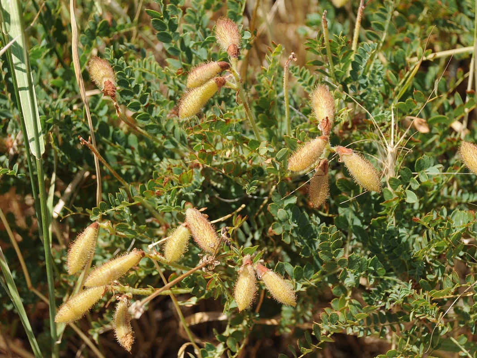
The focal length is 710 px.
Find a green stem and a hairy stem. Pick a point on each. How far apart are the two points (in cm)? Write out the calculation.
Green stem: pixel (122, 181), depth ≈ 28.5 cm
Hairy stem: pixel (286, 92), depth ≈ 26.8 cm
Offset across the image ≈ 7.3 cm
Depth offset = 28.5 − 26.8 = 1.7 cm
Straight-line distance = √(offset across the image² + depth offset²) = √(7.3² + 1.7²) = 7.5 cm
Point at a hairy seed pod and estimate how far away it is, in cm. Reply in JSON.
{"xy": [113, 269], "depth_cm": 24.9}
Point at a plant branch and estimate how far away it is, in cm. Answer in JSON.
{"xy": [243, 97], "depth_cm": 26.1}
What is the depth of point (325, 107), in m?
0.256
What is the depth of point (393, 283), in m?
0.279
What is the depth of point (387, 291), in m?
0.275
